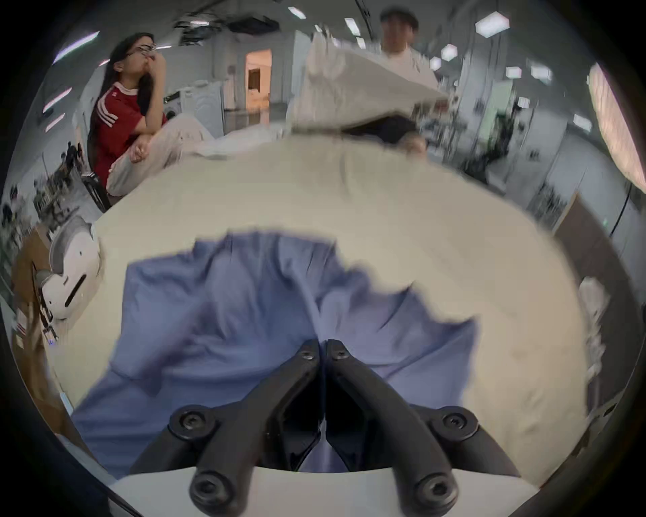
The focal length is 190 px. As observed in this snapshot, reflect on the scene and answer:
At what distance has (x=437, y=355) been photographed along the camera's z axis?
157 mm

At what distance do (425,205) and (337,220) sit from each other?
0.841ft

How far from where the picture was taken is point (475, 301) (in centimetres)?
24.6

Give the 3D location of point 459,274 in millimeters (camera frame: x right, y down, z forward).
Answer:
(239, 28, 280)

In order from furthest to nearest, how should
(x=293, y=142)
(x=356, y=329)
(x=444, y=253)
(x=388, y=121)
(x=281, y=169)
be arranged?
(x=388, y=121) > (x=293, y=142) > (x=281, y=169) > (x=444, y=253) > (x=356, y=329)

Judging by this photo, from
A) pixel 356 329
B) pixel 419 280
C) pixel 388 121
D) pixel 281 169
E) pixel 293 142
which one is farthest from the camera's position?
pixel 388 121

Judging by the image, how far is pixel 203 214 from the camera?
0.305 m

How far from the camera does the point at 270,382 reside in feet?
0.218

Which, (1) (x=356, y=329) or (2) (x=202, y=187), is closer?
(1) (x=356, y=329)

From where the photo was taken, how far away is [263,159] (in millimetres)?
495

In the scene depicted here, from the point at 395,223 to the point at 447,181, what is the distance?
1.620 ft

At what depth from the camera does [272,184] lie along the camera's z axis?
395mm

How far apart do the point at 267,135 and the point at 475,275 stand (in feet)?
2.853

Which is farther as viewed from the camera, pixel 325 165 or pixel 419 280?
pixel 325 165

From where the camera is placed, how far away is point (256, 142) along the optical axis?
2.004 feet

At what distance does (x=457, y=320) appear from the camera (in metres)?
0.220

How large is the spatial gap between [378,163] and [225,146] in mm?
552

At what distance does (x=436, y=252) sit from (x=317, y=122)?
80.3 cm

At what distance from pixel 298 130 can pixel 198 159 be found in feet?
1.585

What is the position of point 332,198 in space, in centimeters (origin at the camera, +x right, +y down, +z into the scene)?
(1.9, -12.2, 37.4)

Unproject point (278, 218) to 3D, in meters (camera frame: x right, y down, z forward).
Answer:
(-0.077, -0.070, 0.315)

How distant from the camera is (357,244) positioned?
0.966 feet

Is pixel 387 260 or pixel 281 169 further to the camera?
pixel 281 169
